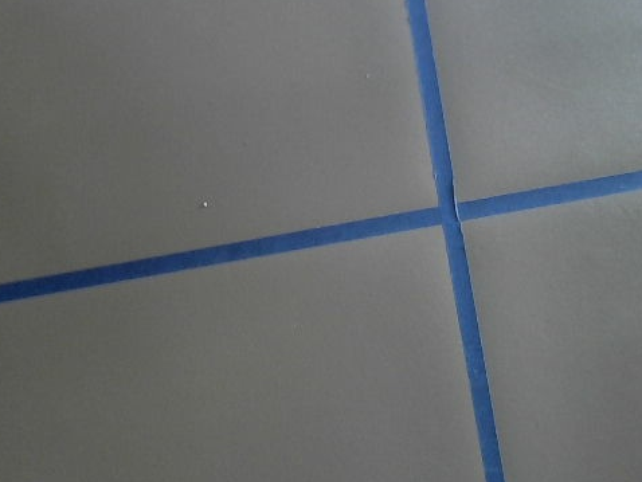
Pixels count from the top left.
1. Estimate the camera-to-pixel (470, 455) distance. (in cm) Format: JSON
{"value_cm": 35.6}
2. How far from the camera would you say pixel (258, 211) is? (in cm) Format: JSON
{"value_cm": 34.8}
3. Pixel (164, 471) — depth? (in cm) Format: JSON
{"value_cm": 35.7}
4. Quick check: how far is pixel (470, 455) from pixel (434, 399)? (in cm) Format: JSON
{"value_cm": 3.8}
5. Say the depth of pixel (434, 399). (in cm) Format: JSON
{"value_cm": 35.4}
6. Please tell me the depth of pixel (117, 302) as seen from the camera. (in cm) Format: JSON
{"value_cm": 35.1}
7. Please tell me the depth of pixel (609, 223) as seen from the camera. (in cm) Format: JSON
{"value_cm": 34.8}
